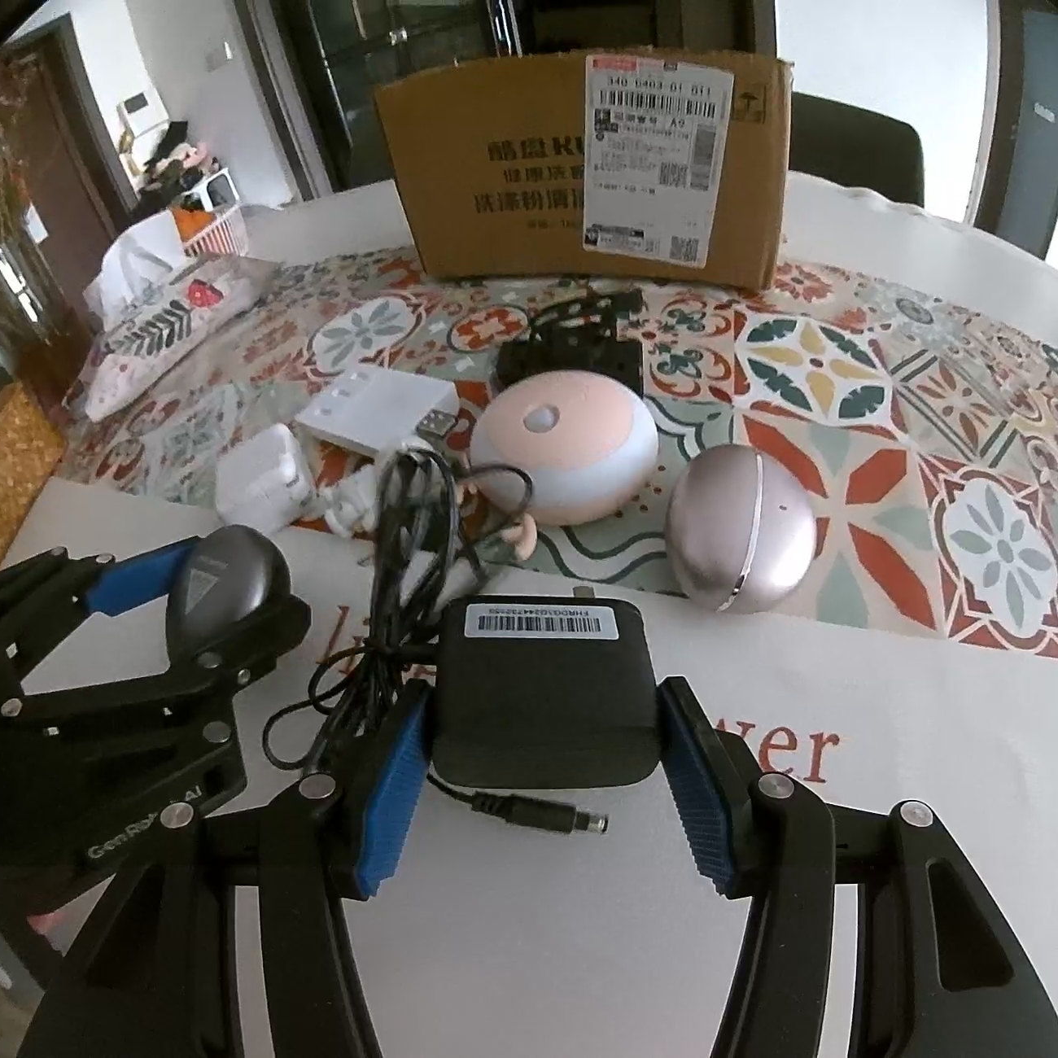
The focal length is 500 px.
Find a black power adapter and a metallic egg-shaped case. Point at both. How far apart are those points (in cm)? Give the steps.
Black power adapter: pixel (545, 692), depth ≈ 10.6 cm
Metallic egg-shaped case: pixel (741, 536), depth ≈ 14.4 cm
Gap across the image ≈ 6.9 cm
Depth gap = 14.4 - 10.6 = 3.8 cm
Straight-line distance = √(gap across the image² + depth gap²) = √(6.9² + 3.8²) = 7.9 cm
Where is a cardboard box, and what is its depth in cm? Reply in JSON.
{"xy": [504, 170], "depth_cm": 22.8}
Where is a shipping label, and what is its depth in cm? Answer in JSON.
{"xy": [656, 155], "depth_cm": 19.4}
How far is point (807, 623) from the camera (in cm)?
15.4
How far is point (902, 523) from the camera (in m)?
0.167
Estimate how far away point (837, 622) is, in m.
0.152
